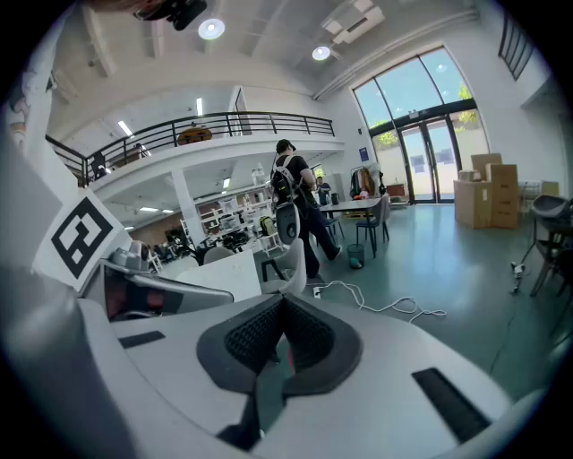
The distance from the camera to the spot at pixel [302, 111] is 378 cm.
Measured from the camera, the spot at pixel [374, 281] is 134 cm away.
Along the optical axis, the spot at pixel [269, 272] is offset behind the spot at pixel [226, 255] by 71 cm.
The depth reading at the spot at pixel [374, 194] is 392 cm.
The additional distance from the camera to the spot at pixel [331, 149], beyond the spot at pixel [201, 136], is 134 cm.
